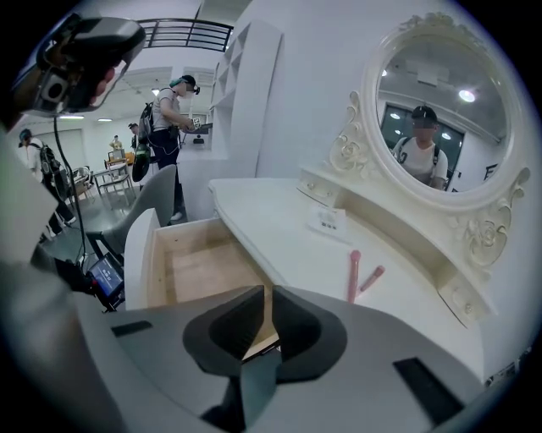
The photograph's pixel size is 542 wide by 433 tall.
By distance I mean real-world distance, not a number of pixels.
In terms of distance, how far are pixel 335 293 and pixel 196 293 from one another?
0.263 meters

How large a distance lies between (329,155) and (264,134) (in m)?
0.635

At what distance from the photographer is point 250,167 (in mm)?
995

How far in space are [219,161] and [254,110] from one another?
0.457 meters

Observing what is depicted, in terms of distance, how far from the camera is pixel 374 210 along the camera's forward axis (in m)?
0.325

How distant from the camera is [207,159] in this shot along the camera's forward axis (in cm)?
79.1

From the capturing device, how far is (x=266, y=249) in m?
0.193

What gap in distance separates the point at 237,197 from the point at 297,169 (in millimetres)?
478

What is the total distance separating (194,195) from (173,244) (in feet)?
2.332

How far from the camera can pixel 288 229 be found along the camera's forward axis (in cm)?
24.9

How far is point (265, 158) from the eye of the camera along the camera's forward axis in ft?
2.980

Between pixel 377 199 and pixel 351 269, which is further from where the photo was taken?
pixel 377 199

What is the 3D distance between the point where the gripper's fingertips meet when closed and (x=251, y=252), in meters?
0.092

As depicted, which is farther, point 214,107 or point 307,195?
point 214,107

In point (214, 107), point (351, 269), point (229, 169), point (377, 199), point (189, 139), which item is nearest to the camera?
point (351, 269)

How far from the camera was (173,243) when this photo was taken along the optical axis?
0.296m

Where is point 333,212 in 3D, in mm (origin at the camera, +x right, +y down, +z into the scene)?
(190, -29, 351)

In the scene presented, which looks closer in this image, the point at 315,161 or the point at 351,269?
the point at 351,269

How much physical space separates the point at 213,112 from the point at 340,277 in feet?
5.694

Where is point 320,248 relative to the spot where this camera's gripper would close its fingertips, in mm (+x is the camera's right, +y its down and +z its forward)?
(100, -7, 111)

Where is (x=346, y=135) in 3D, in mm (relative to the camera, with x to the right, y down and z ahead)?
(285, -317, 369)

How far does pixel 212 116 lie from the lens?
45.55 inches

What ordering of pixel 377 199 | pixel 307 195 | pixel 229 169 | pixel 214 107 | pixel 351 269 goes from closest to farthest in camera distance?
pixel 351 269
pixel 377 199
pixel 307 195
pixel 229 169
pixel 214 107

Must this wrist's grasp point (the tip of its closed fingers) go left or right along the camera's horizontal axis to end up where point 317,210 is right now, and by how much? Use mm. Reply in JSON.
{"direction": "right", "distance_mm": 145}

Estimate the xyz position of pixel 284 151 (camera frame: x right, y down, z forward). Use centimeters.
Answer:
(10.3, -43.8, 72.6)

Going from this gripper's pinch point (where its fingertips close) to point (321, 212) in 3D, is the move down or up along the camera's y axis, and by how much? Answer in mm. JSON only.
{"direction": "up", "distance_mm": 81}

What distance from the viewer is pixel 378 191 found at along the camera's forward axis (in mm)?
324
